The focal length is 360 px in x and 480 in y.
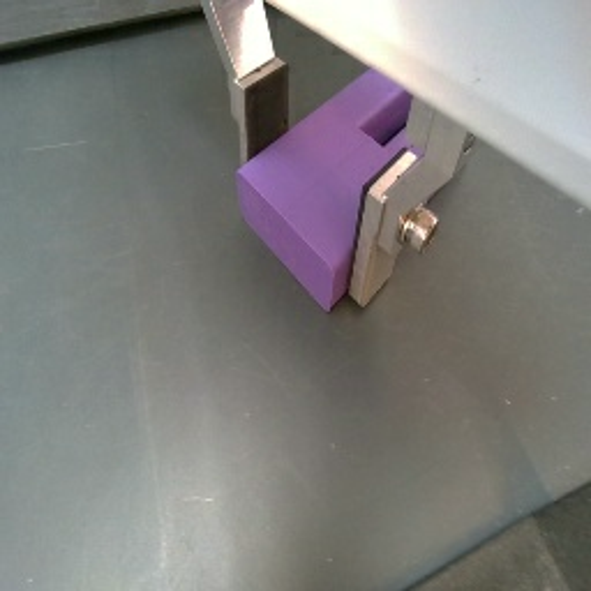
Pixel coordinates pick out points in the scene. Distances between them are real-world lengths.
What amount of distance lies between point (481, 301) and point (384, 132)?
7.4cm

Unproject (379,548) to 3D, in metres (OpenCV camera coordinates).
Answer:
(0.026, 0.054, 0.103)

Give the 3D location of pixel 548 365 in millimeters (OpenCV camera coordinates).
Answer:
(93, 18, 128)

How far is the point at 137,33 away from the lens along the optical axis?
0.223 meters

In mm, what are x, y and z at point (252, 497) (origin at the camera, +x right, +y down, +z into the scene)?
(-11, 45, 108)

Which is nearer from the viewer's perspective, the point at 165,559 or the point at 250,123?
the point at 165,559

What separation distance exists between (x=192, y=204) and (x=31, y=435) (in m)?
0.088

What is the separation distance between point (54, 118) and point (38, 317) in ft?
0.314

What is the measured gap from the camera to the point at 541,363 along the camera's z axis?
128 mm

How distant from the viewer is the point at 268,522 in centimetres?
10.6

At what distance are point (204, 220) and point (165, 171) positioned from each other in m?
0.032

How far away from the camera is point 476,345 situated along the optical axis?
5.16 inches

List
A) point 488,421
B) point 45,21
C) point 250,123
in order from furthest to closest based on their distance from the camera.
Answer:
point 45,21, point 250,123, point 488,421

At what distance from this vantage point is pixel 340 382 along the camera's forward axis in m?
0.125

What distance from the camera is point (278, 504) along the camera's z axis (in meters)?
0.108

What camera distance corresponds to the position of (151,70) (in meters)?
0.205

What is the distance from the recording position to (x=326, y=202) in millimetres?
136

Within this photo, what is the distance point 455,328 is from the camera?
134 millimetres

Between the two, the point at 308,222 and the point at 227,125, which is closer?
the point at 308,222

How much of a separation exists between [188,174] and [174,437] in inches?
3.69

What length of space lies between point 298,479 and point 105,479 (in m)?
0.060

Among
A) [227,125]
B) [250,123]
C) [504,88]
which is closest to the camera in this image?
[504,88]

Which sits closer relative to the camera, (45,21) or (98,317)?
(98,317)
